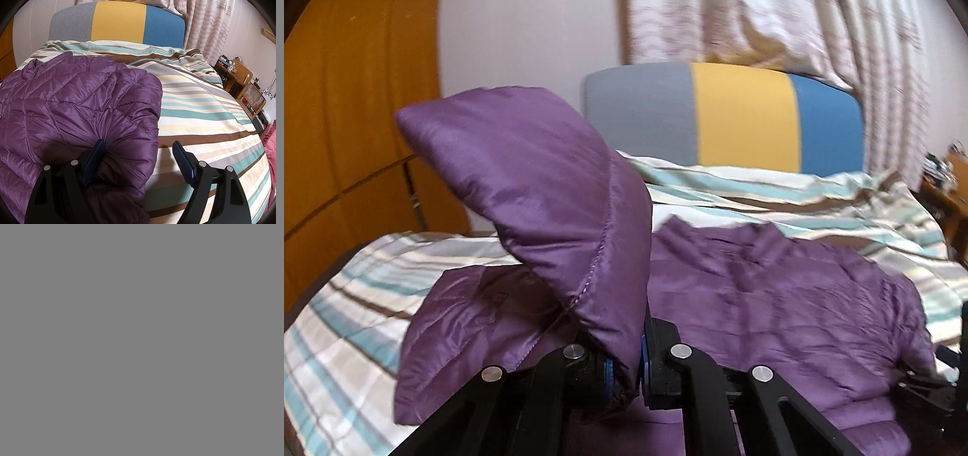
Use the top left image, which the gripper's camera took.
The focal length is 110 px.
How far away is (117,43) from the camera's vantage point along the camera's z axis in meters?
0.598

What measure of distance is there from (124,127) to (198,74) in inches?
25.25

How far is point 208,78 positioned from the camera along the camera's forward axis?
0.512 metres

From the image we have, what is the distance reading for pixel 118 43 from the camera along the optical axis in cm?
60.0

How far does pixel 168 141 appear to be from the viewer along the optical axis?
134 millimetres

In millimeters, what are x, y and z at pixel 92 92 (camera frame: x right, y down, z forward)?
(-64, -32, 135)

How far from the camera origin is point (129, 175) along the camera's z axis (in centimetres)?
7.9

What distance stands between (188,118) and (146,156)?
113mm

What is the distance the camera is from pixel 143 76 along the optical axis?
16.4 centimetres

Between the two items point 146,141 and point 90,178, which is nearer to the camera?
point 90,178

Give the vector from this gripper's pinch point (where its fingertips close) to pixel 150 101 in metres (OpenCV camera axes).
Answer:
(0.014, -0.054, 0.003)

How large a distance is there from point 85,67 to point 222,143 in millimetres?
284

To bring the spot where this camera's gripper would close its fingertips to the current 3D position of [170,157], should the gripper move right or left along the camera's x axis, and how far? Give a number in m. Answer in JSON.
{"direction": "right", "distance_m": 0.037}

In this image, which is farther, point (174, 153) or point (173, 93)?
point (173, 93)

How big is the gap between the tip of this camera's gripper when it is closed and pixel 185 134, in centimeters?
7.0

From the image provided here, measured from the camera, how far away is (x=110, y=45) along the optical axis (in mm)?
580

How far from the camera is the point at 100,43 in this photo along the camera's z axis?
1.831 ft

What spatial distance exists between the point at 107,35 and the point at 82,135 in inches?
30.14

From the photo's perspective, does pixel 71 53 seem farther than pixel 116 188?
Yes

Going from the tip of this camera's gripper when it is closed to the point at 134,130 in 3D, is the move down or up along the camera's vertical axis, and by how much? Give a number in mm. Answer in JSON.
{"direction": "up", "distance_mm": 21}

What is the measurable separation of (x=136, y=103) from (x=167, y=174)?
0.090 metres

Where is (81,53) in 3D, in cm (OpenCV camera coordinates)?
(-31.6, -34.4, 45.5)

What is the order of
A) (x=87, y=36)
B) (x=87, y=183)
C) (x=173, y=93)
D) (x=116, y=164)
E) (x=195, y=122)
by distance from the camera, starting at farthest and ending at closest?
(x=87, y=36) → (x=173, y=93) → (x=195, y=122) → (x=116, y=164) → (x=87, y=183)

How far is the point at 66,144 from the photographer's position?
93mm

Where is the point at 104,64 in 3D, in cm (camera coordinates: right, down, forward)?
(-6.4, -9.6, 17.6)

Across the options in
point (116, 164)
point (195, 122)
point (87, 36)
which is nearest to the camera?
point (116, 164)

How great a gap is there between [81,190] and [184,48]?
112.6 cm
